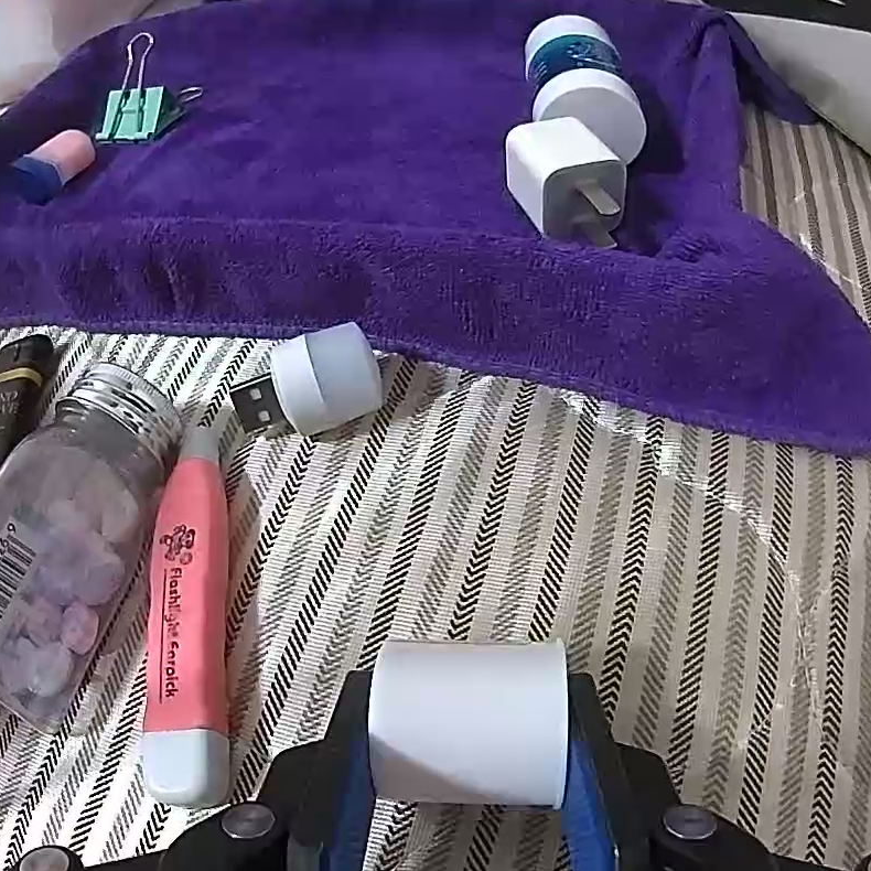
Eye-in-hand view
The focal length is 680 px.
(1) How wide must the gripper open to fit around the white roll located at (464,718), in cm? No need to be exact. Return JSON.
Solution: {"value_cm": 3}
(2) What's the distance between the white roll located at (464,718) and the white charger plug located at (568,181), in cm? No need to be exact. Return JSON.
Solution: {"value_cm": 14}
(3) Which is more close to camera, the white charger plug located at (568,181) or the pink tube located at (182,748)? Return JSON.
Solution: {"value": "pink tube"}
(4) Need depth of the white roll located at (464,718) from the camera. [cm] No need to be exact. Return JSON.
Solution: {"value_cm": 10}
